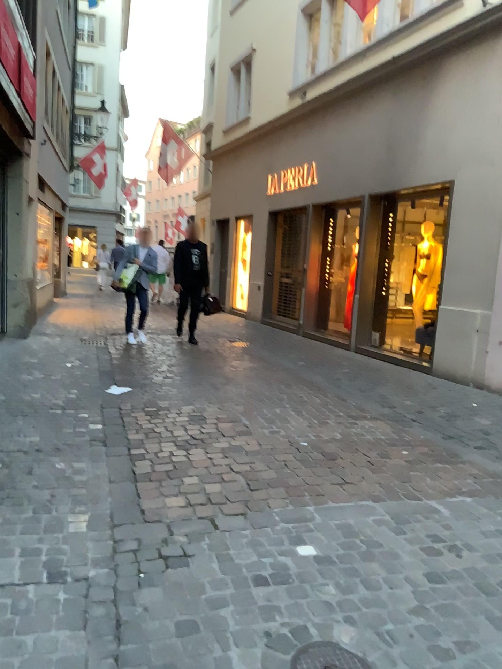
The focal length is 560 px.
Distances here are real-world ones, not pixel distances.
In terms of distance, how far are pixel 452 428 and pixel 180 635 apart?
10.8 feet

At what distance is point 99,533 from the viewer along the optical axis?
8.27 feet

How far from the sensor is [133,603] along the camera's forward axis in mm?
2037

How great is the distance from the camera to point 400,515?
2.88 meters

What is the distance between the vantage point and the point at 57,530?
251 cm

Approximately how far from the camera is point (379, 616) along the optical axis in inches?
79.2

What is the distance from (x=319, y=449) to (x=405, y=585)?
1.62 metres

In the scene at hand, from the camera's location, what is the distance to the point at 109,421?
432cm

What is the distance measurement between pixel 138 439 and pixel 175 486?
89 centimetres

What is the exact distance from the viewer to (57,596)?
2045mm

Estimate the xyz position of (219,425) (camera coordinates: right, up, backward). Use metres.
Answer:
(-0.23, -0.76, -4.28)

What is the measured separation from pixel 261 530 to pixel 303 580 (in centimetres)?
42

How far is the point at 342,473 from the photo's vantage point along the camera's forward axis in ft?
11.2

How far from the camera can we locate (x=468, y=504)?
308cm

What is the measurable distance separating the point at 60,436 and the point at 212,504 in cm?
149

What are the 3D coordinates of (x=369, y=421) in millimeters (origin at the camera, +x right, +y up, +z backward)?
(988, -779, -4641)

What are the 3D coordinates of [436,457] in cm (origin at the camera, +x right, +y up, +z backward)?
(128, -89, -383)
